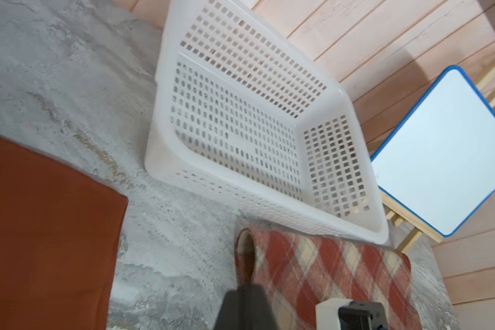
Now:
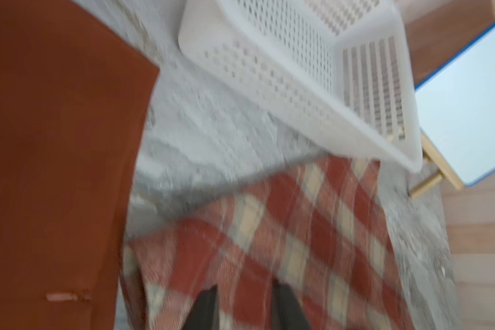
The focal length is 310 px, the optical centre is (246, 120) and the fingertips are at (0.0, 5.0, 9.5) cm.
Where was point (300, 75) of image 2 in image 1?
[251, 187]
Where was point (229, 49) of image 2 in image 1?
[188, 176]
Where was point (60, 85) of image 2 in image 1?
[38, 238]
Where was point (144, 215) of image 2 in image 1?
out of view
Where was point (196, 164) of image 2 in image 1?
[170, 278]
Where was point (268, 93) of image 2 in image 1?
[230, 200]
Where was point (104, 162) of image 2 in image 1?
[80, 303]
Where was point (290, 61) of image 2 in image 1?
[240, 178]
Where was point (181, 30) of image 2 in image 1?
[146, 155]
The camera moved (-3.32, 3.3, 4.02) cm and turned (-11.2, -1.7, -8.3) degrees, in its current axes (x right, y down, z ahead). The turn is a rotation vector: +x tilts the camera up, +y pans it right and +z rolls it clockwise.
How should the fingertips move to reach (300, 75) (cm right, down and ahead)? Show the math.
Same point in image 1: (251, 187)
Lens distortion: small, but non-square pixels can throw off triangulation
Depth by eye ≈ 23.5 cm
Right of the camera ≈ 4.1 cm
Down from the camera ≈ -3.2 cm
Offset = (right, down, depth) − fingertips = (4.1, -3.2, 23.5) − (0.0, 5.0, 9.5) = (4.1, -8.2, 14.0) cm
Between the fingers? no
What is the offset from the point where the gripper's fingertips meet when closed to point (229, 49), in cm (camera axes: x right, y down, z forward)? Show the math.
Same point in image 1: (188, 176)
Lens distortion: small, but non-square pixels can throw off triangulation
Depth by eye ≈ 24.5 cm
Right of the camera ≈ -1.3 cm
Down from the camera ≈ -5.3 cm
Offset = (right, down, depth) − fingertips = (-1.3, -5.3, 24.5) − (0.0, 5.0, 9.5) = (-1.3, -10.3, 15.0) cm
Between the fingers? no
